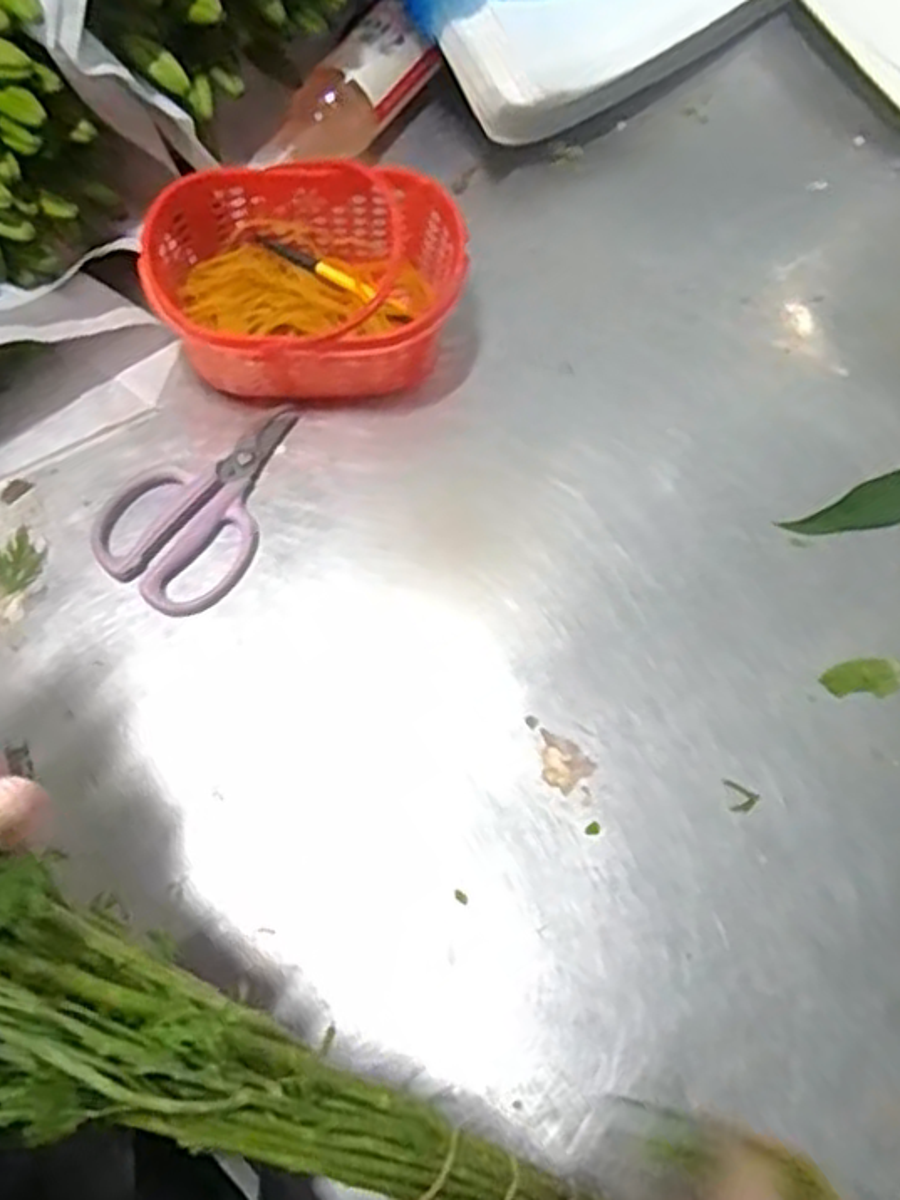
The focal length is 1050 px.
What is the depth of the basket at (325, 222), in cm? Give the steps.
Endpoints: (138, 278), (467, 278)
Physical span ≈ 21.9 cm
Apparent span = 467 − 138 = 329 px
Depth = focal length × physical span ÷ apparent span = 1050 × 21.9 ÷ 329 = 69.9 cm
